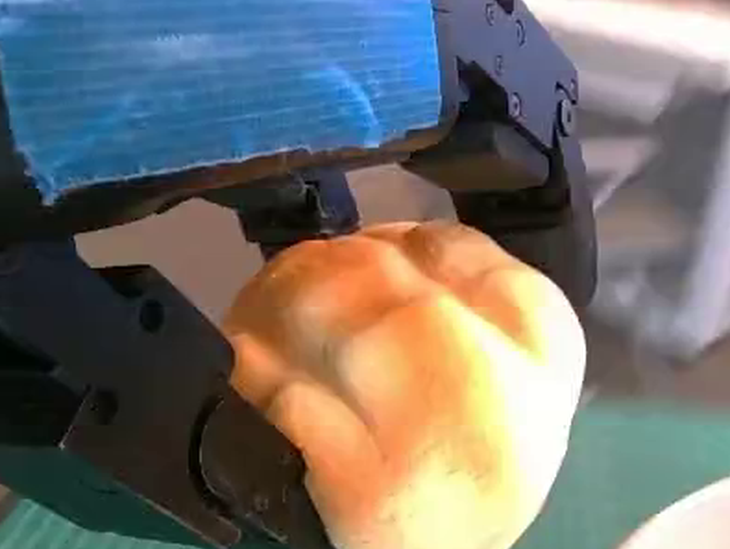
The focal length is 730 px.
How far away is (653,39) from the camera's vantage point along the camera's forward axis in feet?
3.593

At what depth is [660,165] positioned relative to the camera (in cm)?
126.4

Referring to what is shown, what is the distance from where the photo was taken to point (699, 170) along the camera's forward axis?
1239 mm

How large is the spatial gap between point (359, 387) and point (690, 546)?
6.33 inches

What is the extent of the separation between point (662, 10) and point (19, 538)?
1.230 m

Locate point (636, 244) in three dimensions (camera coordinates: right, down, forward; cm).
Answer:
(52.6, -5.7, 135.9)

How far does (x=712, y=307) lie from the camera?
4.442 feet

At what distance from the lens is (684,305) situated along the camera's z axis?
4.544 ft

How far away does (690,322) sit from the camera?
1390 millimetres

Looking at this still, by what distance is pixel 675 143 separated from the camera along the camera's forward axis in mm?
1225

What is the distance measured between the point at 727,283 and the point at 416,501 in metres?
1.419

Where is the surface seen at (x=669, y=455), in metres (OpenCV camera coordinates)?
(0.162, 0.096, 0.373)

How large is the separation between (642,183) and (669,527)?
1207 millimetres

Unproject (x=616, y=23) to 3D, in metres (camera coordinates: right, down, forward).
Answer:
(0.409, -0.410, 1.134)

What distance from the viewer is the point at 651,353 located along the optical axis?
57.62 inches

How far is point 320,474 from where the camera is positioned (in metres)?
0.102
